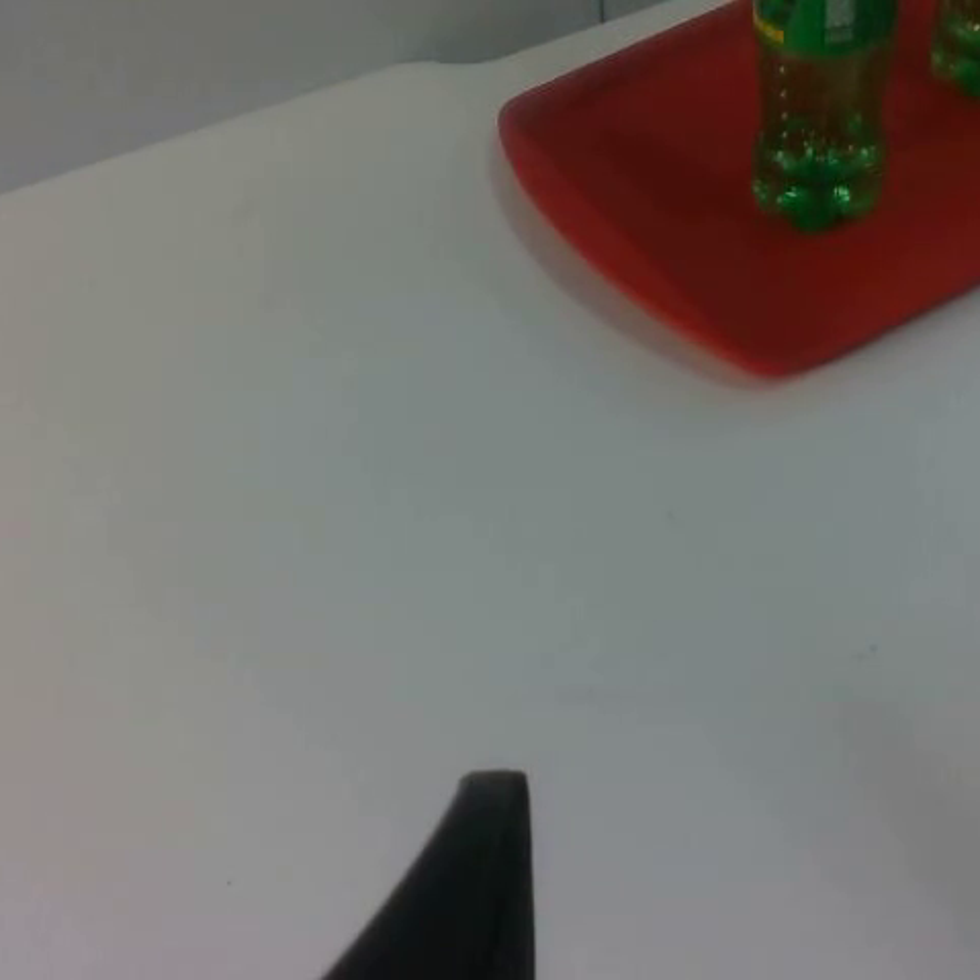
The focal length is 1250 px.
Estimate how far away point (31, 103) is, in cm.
67.7
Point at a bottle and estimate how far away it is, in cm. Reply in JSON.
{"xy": [825, 48], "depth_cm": 52.6}
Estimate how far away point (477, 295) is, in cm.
60.8
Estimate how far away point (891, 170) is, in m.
0.628
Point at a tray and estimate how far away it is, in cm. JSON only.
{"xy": [629, 150], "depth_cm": 66.1}
